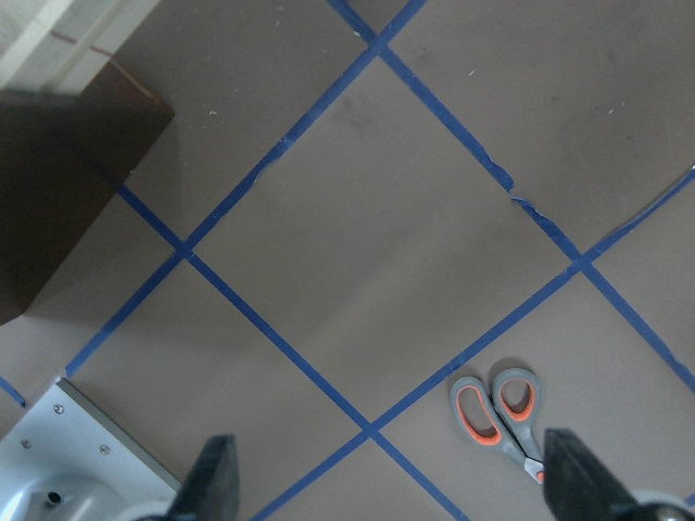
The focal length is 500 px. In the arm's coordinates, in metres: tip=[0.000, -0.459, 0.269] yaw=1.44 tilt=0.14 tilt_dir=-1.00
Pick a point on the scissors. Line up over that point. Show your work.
Scissors: pixel (510, 436)
Where the gripper would land: (399, 267)
Offset right in the picture ≈ 0.096 m
Offset up in the picture ≈ -0.152 m
Picture right, in the arm's axes = (cos(yaw), sin(yaw)) = (cos(1.44), sin(1.44)) = (0.130, 0.991)
Picture up, in the arm's axes = (-sin(yaw), cos(yaw)) = (-0.991, 0.130)
Move = offset right × picture right + offset up × picture up = 0.096 × (0.130, 0.991) + (-0.152) × (-0.991, 0.130) = (0.163, 0.075) m
New position = tip + move = (0.000, -0.459) + (0.163, 0.075) = (0.163, -0.384) m
Length of the move = √(0.163² + 0.075²) = 0.179 m
Lined up already (within 0.02 m)? 0.179 ≥ 0.02, so no
